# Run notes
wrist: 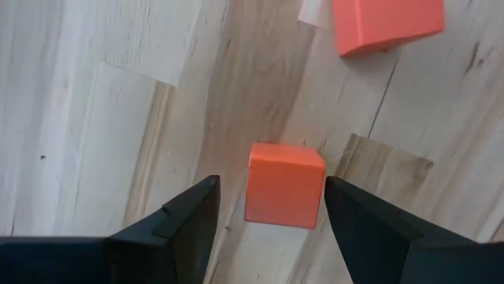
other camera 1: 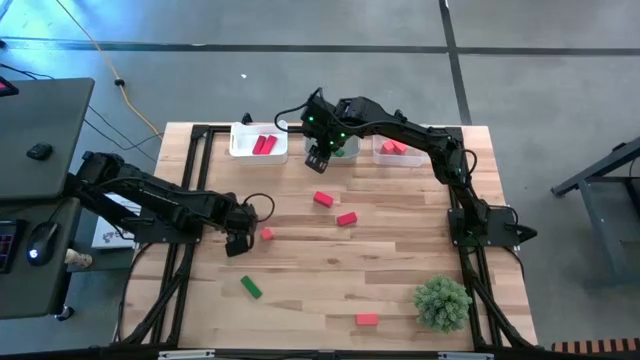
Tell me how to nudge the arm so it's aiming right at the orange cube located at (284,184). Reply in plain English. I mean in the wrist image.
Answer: Shift 2 mm to the right and 5 mm up.
